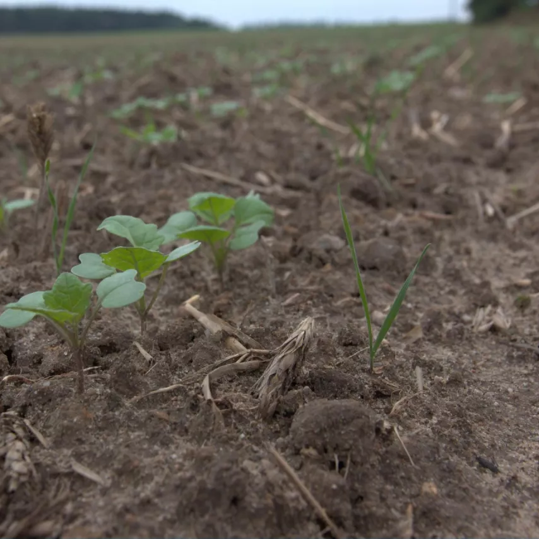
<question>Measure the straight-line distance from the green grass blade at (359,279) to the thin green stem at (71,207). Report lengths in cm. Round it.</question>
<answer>15 cm</answer>
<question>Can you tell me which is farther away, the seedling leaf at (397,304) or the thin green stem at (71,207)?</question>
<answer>the thin green stem</answer>
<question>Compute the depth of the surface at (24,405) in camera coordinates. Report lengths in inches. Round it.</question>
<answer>13 in</answer>
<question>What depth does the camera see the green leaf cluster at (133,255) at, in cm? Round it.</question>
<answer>34 cm</answer>
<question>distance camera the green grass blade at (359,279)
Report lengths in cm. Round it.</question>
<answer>33 cm</answer>
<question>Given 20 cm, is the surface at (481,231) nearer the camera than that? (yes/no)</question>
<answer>no</answer>
